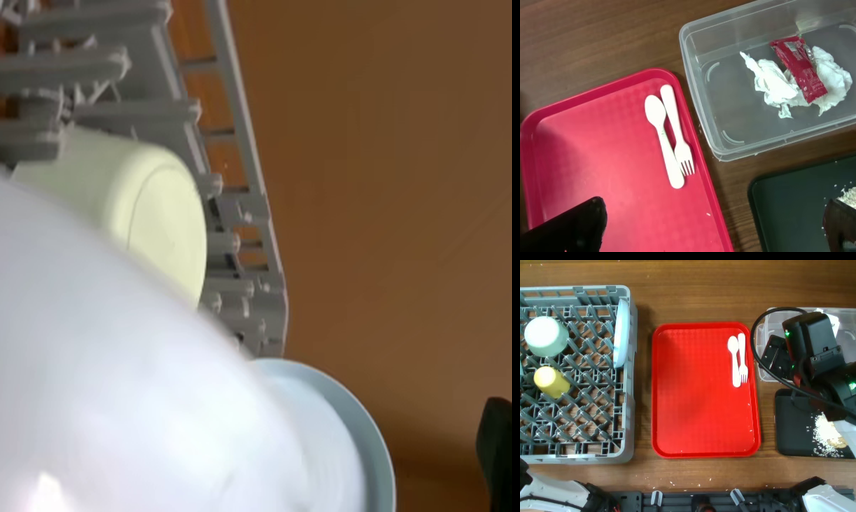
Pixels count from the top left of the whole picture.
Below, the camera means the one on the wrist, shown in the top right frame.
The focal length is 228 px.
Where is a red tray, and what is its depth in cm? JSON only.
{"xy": [584, 161], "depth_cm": 38.6}
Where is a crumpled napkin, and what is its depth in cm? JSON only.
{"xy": [772, 80], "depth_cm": 34.3}
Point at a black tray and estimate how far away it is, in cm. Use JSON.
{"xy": [793, 203], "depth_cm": 34.1}
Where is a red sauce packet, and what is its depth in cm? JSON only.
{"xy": [798, 66], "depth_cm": 34.0}
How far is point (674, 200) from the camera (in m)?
0.359
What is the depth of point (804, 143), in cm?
36.0
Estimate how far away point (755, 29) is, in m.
0.367
